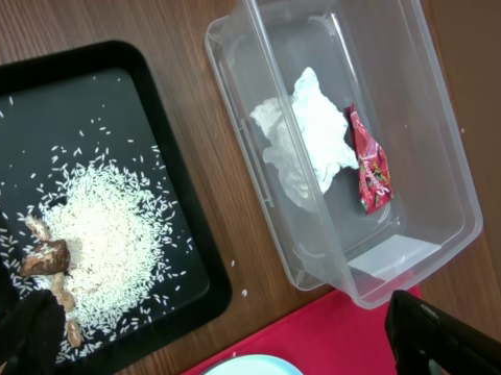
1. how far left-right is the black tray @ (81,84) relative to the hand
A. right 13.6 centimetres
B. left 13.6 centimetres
B
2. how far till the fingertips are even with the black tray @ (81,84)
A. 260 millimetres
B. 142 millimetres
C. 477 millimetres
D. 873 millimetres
A
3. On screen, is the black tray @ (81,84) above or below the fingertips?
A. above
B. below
A
